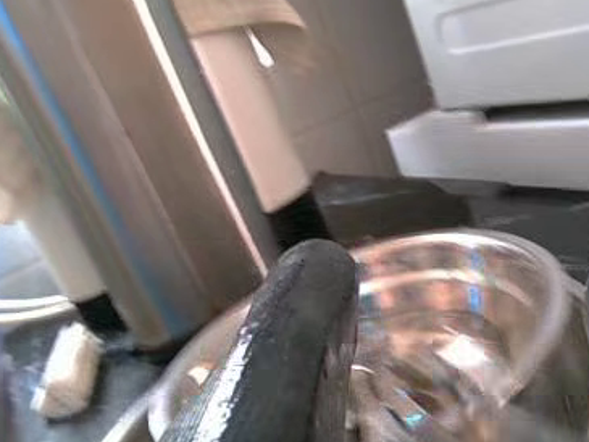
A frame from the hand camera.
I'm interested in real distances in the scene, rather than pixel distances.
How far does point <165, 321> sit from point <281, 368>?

About 35.7 centimetres

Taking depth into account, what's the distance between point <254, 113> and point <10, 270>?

About 24.2 centimetres

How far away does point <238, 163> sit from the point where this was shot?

About 41.9 centimetres

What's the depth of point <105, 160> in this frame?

About 39.0 centimetres

